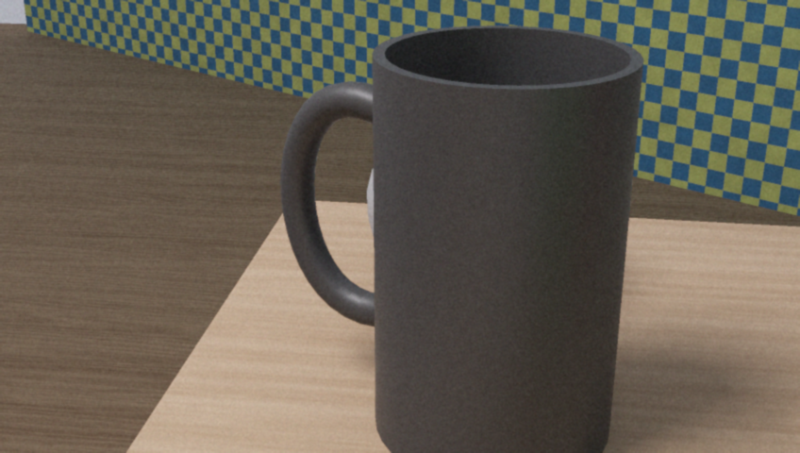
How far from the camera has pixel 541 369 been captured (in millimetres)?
259

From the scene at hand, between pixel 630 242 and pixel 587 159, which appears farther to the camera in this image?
pixel 630 242

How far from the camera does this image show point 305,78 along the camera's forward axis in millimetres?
3826

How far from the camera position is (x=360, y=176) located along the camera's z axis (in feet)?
10.11

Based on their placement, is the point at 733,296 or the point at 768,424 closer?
the point at 768,424

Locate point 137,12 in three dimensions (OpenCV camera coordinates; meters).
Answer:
(-1.075, -0.874, 4.330)

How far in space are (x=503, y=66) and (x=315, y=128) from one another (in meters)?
0.06

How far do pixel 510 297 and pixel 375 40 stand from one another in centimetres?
337.0

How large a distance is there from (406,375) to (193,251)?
2.37 metres

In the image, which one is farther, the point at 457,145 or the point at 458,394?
the point at 458,394

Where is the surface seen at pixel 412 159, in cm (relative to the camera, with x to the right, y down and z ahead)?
(0.3, -1.6, 24.7)

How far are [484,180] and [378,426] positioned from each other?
0.09 meters

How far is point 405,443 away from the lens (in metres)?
0.28

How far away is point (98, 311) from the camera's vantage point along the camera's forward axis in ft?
7.49

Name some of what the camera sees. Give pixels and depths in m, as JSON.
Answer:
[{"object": "mug", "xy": [484, 232], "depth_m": 0.244}]

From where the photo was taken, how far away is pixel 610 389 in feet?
0.93

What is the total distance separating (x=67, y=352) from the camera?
2.12 m

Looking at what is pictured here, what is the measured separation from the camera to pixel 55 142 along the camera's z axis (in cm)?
337.0
